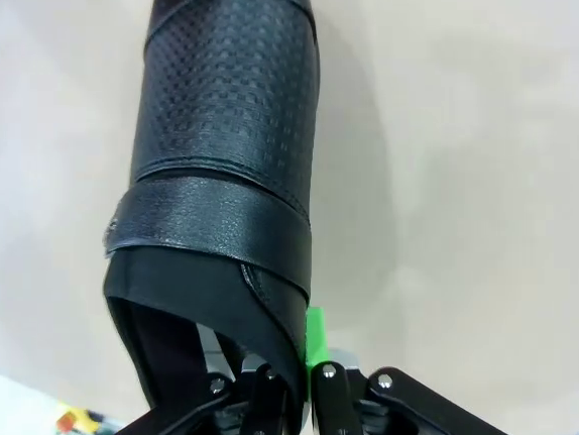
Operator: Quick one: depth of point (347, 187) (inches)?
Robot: 9.0 in
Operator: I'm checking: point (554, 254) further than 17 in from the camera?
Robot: No
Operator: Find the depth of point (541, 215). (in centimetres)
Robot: 19.8 cm
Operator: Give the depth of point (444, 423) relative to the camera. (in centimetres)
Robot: 7.6 cm
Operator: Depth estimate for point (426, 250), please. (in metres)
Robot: 0.227 m
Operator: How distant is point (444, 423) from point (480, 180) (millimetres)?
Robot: 168 mm
